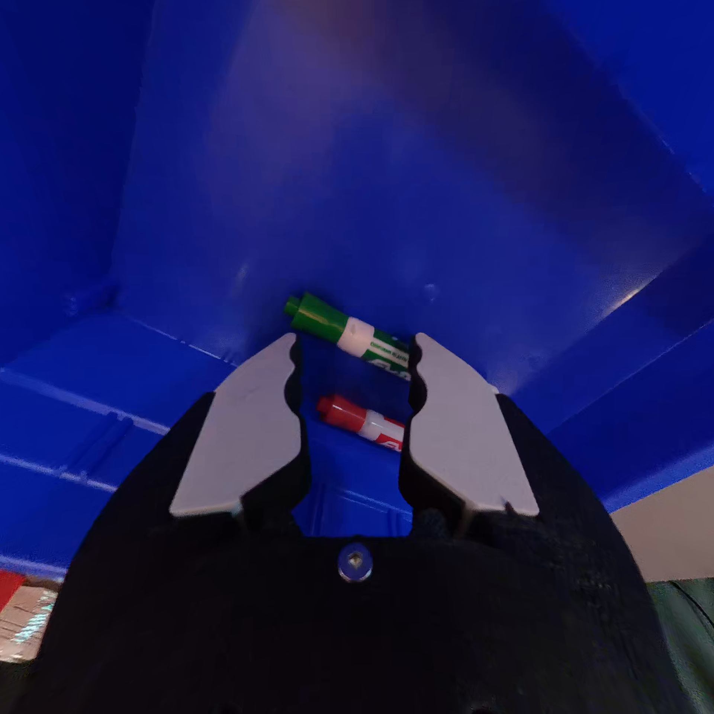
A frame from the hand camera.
Between the green marker at (347, 334) and point (240, 382), the nearer to the camera turns out to be point (240, 382).
Of the pair the red marker at (359, 419) and the blue bin at (347, 174), the one farther out is the red marker.
The depth of point (495, 111) is 106 millimeters.
When point (450, 306) and point (449, 185) are compared by distance to the camera, the closer is point (449, 185).
